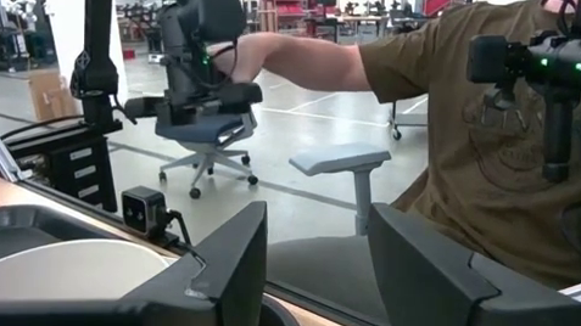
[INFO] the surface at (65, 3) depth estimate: 3360 mm
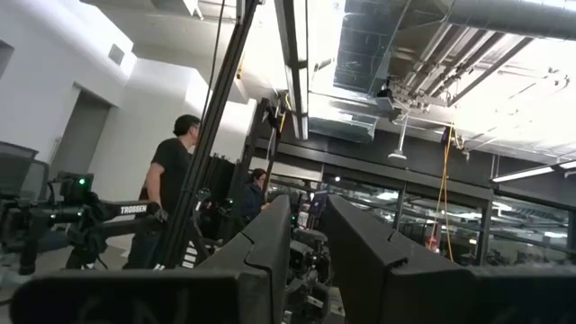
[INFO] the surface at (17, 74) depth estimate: 2510 mm
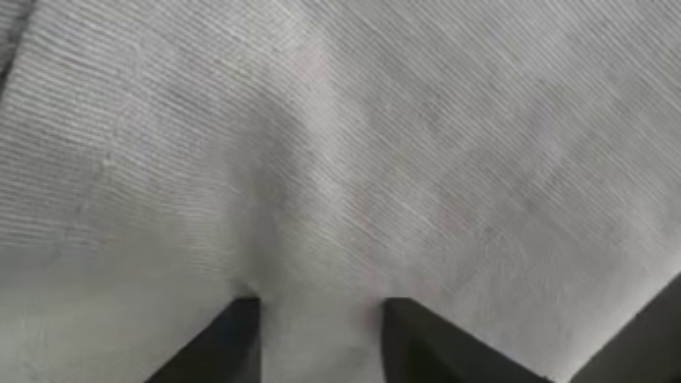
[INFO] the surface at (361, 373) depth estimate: 115 mm
